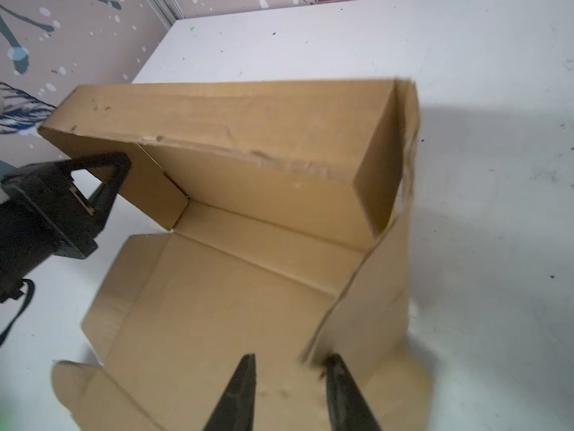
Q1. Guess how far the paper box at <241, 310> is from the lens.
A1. The paper box at <241, 310> sits about 26.1 centimeters away.

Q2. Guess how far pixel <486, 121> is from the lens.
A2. Pixel <486, 121> sits about 25.3 centimeters away.

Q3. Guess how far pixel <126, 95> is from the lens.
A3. Pixel <126, 95> sits about 20.3 centimeters away.

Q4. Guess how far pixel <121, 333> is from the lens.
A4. Pixel <121, 333> sits about 30.8 centimeters away.

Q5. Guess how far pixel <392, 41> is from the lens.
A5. Pixel <392, 41> sits about 34.0 centimeters away.

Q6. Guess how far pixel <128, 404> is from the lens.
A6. Pixel <128, 404> sits about 26.6 centimeters away.

